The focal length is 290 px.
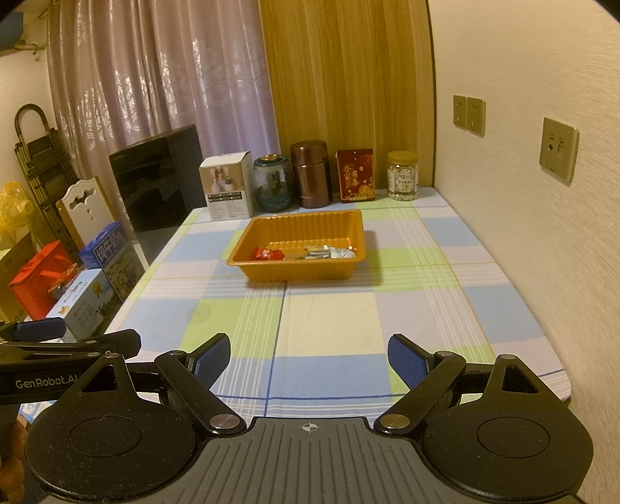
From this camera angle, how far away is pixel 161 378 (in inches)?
3.00

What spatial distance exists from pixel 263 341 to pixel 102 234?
912mm

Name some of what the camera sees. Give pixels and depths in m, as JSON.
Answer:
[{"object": "orange plastic tray", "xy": [298, 273], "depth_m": 0.570}]

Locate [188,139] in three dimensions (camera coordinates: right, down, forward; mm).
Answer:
(-512, -543, 1064)

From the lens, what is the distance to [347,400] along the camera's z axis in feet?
1.18

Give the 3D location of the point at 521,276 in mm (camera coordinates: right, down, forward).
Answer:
(417, 17, 460)

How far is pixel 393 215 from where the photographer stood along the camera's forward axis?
0.77m

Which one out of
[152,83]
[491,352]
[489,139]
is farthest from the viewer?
[152,83]

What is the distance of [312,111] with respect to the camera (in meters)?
0.79

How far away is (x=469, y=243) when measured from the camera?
62.6 cm

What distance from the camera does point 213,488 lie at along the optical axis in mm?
37

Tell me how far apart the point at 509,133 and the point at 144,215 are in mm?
1282

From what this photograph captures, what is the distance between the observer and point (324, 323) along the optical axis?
0.49 metres

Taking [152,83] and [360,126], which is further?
[152,83]

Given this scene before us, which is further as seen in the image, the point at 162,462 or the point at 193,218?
the point at 193,218

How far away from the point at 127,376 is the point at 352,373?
37.0 centimetres

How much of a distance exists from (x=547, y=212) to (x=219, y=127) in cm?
173.0

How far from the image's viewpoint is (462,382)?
0.08m
